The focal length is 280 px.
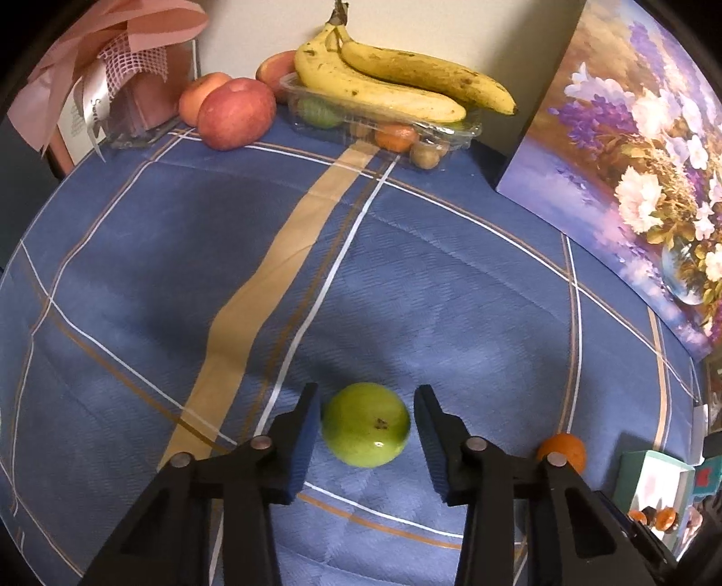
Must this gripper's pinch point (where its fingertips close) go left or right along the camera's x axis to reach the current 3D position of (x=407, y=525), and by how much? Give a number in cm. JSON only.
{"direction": "right", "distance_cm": 2.4}

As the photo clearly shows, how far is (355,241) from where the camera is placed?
0.179 metres

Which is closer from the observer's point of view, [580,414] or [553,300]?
[580,414]

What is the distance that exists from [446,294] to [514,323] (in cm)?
5.6

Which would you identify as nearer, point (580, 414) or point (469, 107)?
point (580, 414)

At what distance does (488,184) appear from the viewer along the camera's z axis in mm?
237

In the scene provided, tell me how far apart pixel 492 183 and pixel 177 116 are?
1.226 feet

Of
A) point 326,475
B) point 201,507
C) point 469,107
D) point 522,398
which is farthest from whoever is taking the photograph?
point 469,107

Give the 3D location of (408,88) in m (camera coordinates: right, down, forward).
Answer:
(0.037, -0.197, 0.177)

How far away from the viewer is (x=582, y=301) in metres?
0.199

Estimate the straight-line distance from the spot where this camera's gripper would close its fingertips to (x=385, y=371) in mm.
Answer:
23

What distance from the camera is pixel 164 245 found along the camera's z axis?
6.16 inches

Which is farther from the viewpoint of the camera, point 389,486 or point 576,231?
point 576,231

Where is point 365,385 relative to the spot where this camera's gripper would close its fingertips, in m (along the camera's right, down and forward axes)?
(0.000, -0.006, -0.016)

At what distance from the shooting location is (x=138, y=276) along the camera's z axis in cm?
14.5

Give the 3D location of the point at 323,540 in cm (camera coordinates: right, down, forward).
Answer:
(-2.2, 11.8, 11.0)

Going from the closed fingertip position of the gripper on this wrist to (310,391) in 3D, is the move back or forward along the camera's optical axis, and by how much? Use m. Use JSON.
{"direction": "back", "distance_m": 0.022}

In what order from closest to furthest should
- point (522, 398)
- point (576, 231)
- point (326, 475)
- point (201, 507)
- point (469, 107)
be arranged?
point (201, 507), point (326, 475), point (522, 398), point (469, 107), point (576, 231)

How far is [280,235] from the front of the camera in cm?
17.2

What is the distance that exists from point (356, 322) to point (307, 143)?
183 mm

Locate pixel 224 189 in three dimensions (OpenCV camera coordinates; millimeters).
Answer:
(-111, -101, 183)

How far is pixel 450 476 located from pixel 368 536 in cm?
9.0

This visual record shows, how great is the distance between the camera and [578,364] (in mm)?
173

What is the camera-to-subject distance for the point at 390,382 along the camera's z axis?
14.8cm

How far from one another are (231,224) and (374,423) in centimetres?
16.0

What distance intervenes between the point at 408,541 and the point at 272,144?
0.323 m

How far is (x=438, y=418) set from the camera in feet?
0.298
